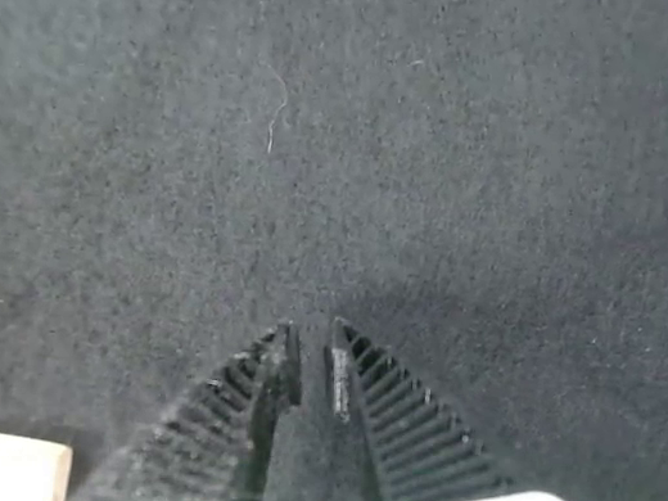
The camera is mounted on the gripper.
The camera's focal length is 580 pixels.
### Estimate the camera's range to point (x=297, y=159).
14.5 cm.

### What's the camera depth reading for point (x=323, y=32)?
14.7 cm.

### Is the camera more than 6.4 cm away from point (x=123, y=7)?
Yes.

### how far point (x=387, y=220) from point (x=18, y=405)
9.9 cm.

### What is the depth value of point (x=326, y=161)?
14.5 cm.

